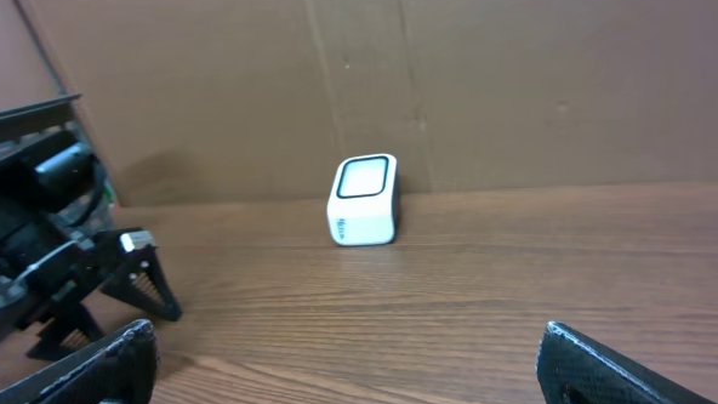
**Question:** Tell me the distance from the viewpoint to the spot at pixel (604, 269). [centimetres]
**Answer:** 39.9 cm

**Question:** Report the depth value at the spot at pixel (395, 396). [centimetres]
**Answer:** 31.9 cm

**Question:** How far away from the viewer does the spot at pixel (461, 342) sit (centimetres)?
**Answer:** 35.5 cm

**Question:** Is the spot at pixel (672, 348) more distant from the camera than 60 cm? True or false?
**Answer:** false

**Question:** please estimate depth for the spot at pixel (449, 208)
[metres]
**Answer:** 0.589 m

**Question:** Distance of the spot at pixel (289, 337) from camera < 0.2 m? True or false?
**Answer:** false

